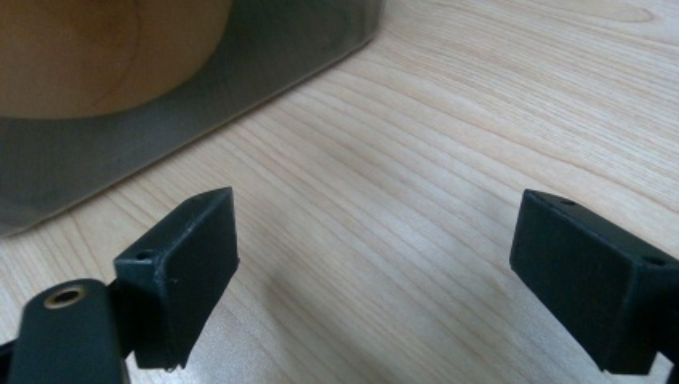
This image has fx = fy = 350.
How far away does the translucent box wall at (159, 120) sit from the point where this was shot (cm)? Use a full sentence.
The picture puts the translucent box wall at (159, 120) at a depth of 12.6 centimeters.
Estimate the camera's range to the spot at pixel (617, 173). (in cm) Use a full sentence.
From the viewpoint of this photo, the spot at pixel (617, 173) is 12.2 centimeters away.
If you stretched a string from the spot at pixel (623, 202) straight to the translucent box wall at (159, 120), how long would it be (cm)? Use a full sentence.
The direct distance between the spot at pixel (623, 202) and the translucent box wall at (159, 120) works out to 16.4 centimeters.
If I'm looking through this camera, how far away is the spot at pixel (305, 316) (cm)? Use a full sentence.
From the viewpoint of this photo, the spot at pixel (305, 316) is 10.8 centimeters away.
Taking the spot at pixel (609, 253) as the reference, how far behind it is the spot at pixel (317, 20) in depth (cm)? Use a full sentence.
Compared with the spot at pixel (609, 253), the spot at pixel (317, 20) is farther from the lens by 7.1 centimeters.
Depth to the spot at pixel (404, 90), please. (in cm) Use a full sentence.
The spot at pixel (404, 90) is at a depth of 15.0 centimeters.
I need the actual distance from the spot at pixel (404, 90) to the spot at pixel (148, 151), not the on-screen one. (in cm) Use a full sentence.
The distance of the spot at pixel (404, 90) from the spot at pixel (148, 151) is about 10.7 centimeters.
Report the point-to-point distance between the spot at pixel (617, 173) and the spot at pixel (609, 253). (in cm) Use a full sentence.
The segment joining the spot at pixel (617, 173) and the spot at pixel (609, 253) has a length of 7.7 centimeters.
